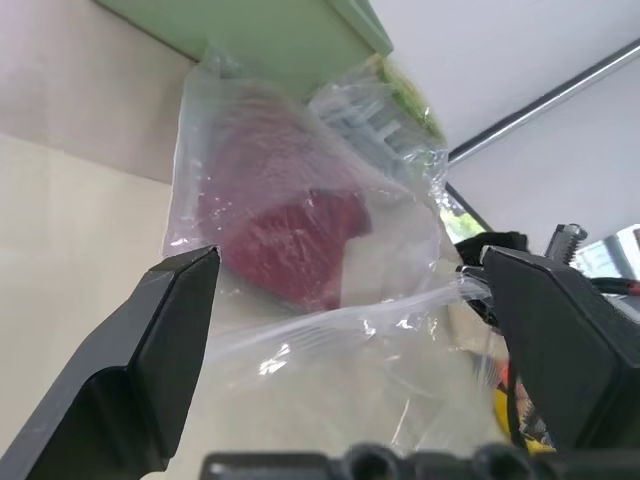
Need the closer of the spot at (580, 339) and the spot at (119, 127) to the camera. Reply in plain English. The spot at (580, 339) is the nearer one.
Order the spot at (164, 17) and the spot at (108, 218) by distance to the camera: which is closest? Reply in plain English. The spot at (108, 218) is closest.
Tell me the distance between the camera and the spot at (13, 24). No need to be exact. Reply in plain English. Around 20cm.
From where this photo was taken, how far away is the spot at (523, 277)? No need to be exact. Reply in plain English. 9cm.
What is the distance between the camera and the spot at (139, 178)? No need to be exact. Reply in plain English. 22cm from the camera.
